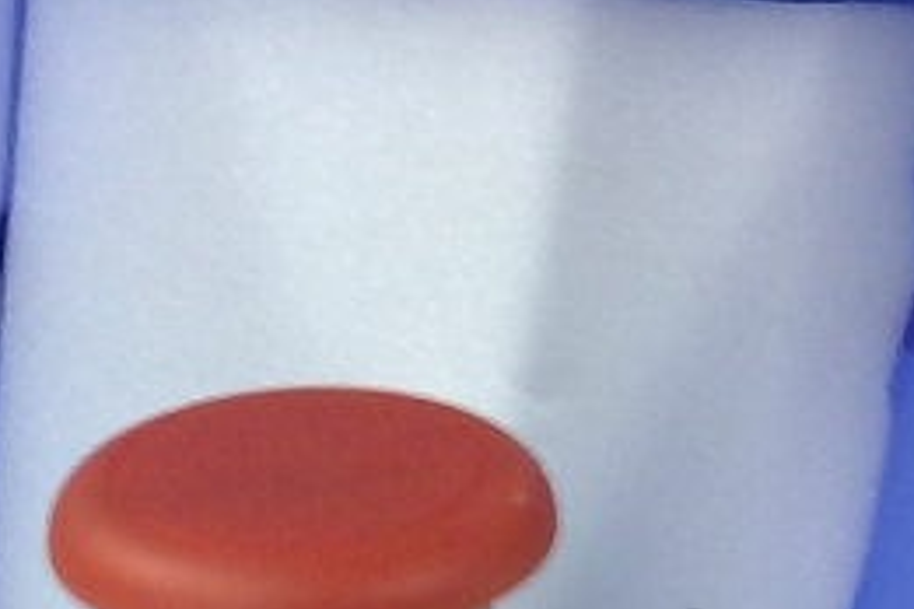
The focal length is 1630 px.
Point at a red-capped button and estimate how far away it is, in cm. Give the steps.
Pixel: (306, 533)
Edges: (50, 533), (551, 533)
Apparent span = 551 - 50 = 501 px
True span ≈ 4.3 cm
Distance from the camera = focal length * true span / apparent span = 1630 * 4.3 / 501 = 14.0 cm
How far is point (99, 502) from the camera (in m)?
0.14
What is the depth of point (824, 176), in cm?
30.6
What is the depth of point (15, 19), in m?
0.28
